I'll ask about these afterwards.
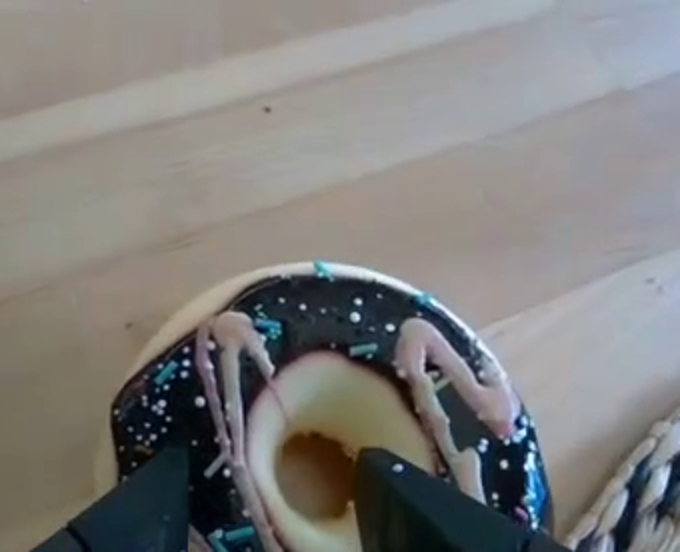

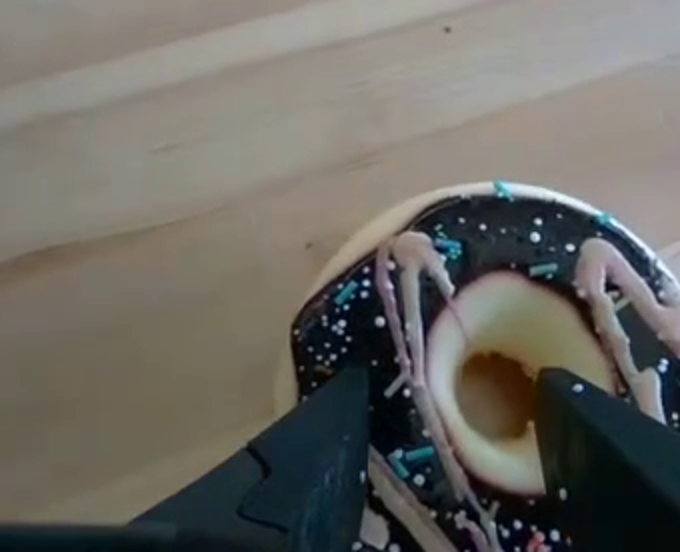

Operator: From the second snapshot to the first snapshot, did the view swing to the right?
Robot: Yes
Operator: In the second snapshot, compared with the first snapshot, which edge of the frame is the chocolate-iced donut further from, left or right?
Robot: Left
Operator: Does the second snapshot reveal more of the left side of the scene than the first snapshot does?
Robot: Yes
